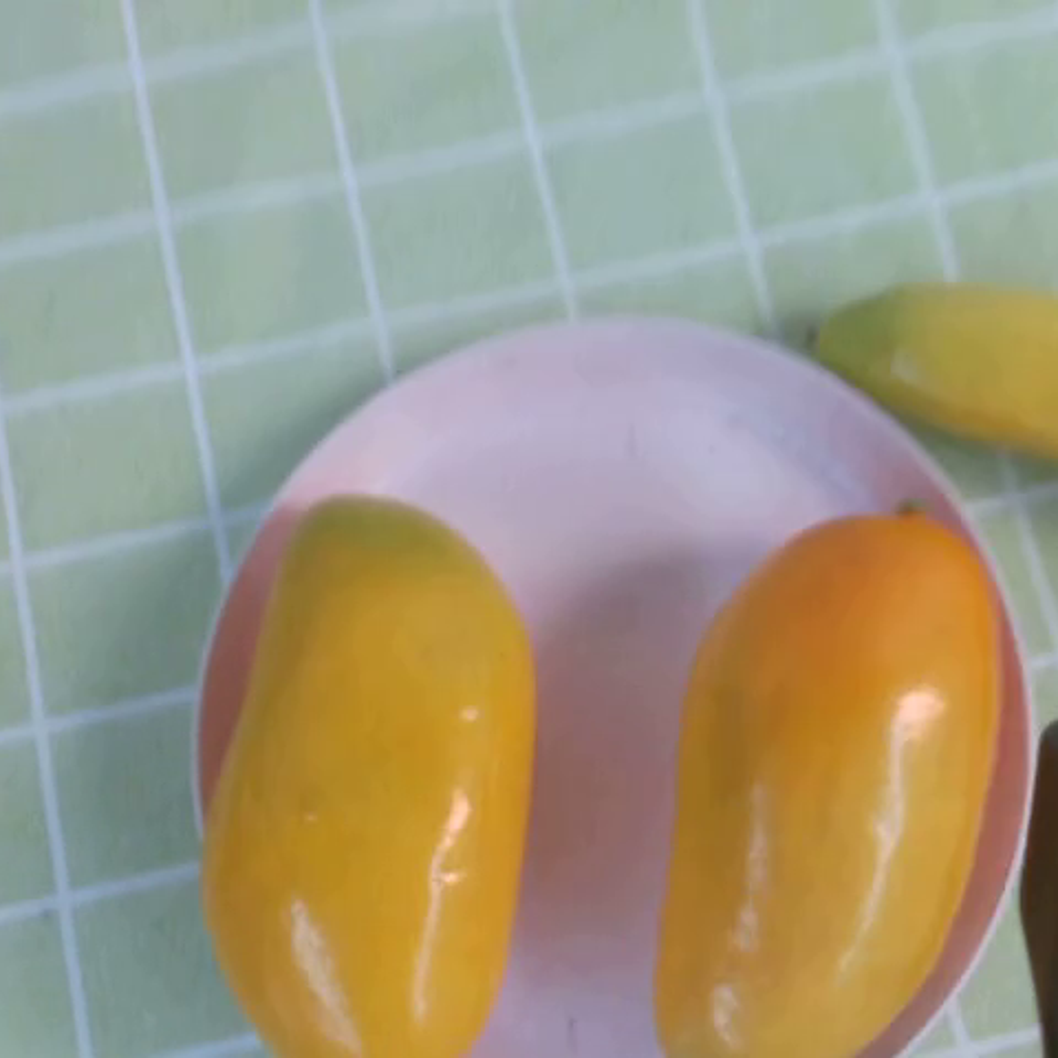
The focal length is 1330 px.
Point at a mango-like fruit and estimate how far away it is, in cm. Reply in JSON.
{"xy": [366, 821], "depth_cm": 25.1}
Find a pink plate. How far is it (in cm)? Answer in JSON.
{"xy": [622, 461], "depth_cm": 32.4}
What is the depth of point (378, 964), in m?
0.248
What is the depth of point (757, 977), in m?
0.240
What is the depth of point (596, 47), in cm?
34.7
